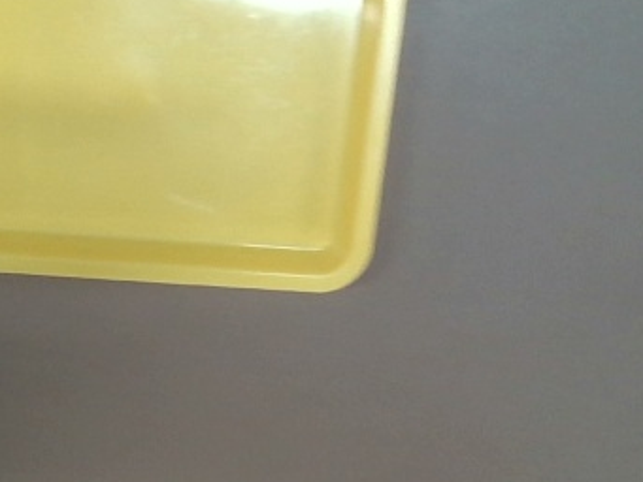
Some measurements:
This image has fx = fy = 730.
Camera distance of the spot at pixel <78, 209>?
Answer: 21.1 in
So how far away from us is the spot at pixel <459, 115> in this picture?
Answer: 21.7 in
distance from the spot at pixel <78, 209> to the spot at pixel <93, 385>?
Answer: 5.8 in
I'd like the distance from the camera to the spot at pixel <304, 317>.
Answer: 22.8 in
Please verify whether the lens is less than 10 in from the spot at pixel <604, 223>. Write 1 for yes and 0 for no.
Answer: 0
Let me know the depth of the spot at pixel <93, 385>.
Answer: 22.5 in
